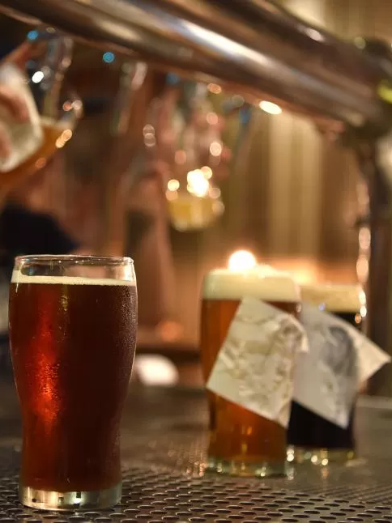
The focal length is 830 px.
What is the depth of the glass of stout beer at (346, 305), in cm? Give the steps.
Opposite edges: (329, 283), (320, 465)
True span ≈ 21.3 cm
Span in pixels = √((329 - 320)² + (465 - 283)²) = 182 px
Distance = focal length · true span / span in pixels = 830 · 21.3 / 182 = 97.1 cm
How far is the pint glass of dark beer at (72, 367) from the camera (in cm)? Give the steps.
Opposite edges: (72, 255), (72, 509)
True span ≈ 21.4 cm
Span in pixels = 509 - 255 = 254 px
Distance = focal length · true span / span in pixels = 830 · 21.4 / 254 = 69.9 cm
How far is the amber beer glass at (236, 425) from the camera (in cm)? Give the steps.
Opposite edges: (252, 268), (239, 474)
True span ≈ 21.8 cm
Span in pixels = √((252 - 239)² + (474 - 268)²) = 206 px
Distance = focal length · true span / span in pixels = 830 · 21.8 / 206 = 87.8 cm
